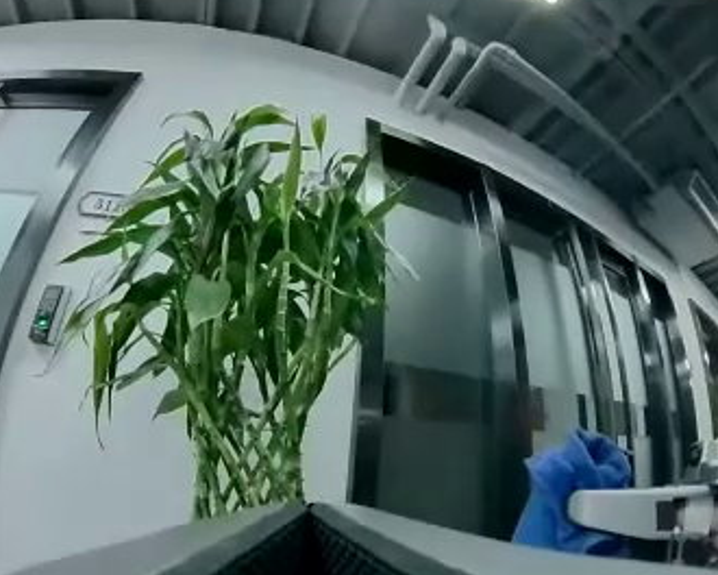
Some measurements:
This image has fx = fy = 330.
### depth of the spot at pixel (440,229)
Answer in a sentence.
I'd estimate 162.4 centimetres.

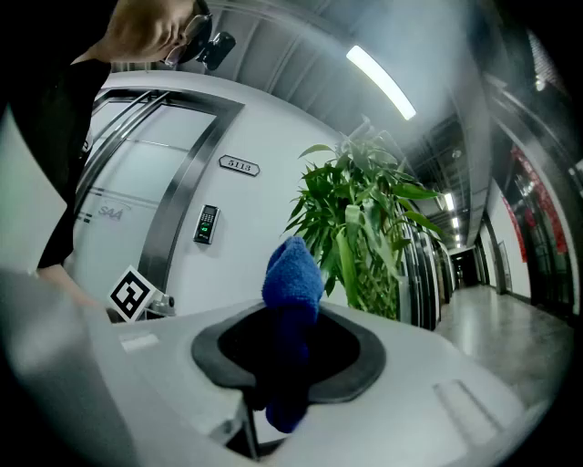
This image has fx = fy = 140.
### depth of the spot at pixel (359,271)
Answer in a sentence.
I'd estimate 41.1 centimetres.

